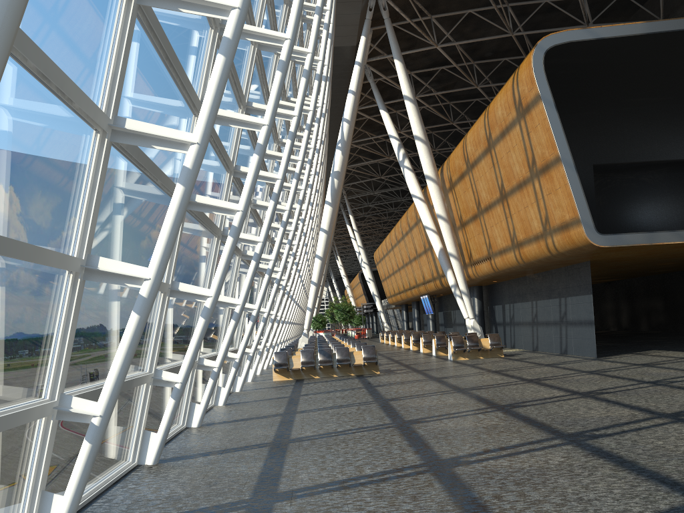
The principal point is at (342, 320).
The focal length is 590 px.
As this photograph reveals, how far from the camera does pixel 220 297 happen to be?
10.0 meters

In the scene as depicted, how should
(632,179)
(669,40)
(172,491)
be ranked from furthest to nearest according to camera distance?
(632,179)
(669,40)
(172,491)

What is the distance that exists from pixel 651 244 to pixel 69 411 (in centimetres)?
1435

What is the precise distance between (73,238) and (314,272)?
2075 cm

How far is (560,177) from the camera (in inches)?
586

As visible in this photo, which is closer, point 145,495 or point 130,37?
point 130,37

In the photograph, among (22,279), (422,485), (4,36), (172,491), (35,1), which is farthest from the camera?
(172,491)

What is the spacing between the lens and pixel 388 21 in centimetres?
2334

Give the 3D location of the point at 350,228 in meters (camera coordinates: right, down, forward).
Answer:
(0.88, -9.71, 61.93)

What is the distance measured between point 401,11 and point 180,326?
22.2 m

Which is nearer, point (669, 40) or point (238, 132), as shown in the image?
point (238, 132)

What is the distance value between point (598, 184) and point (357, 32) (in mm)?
11954

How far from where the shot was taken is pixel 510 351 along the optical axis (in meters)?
24.1

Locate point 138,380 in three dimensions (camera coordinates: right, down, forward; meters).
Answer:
(-2.31, 0.68, 6.68)

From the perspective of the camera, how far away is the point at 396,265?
143 feet

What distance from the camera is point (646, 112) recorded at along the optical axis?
816 inches

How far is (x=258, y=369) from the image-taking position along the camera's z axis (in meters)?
20.8

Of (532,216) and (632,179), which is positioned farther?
(632,179)

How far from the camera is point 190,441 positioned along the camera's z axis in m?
8.64

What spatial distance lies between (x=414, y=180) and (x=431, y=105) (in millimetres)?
17807

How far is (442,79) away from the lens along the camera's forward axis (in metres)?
39.6

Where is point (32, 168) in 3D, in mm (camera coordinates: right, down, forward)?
(-1964, -963, 3735)

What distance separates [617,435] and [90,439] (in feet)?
19.4
